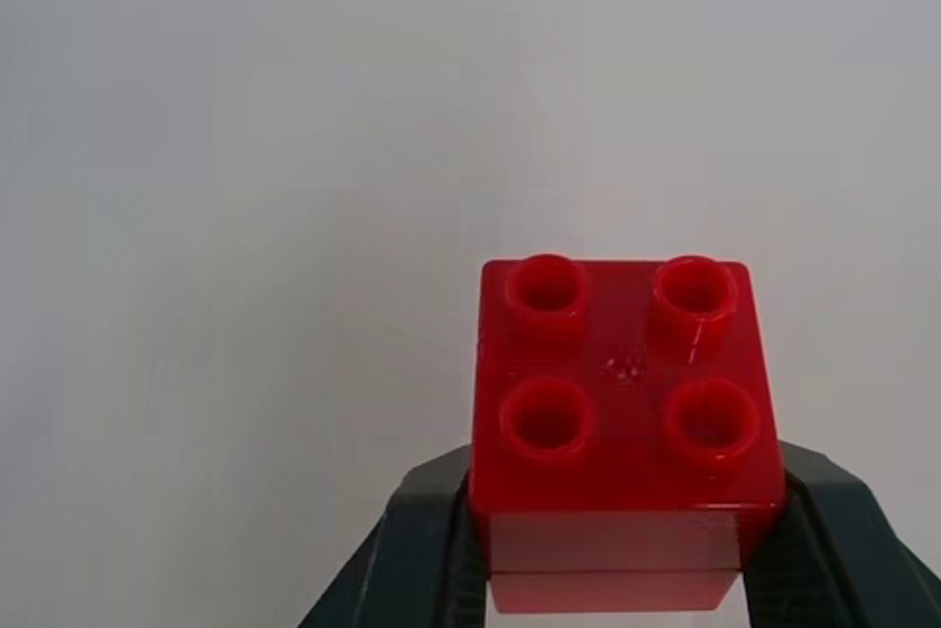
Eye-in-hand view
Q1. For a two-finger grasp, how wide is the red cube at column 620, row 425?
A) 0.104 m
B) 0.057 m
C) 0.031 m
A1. C

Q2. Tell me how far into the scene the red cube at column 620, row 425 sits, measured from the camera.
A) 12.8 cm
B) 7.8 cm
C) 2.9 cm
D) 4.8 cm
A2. B

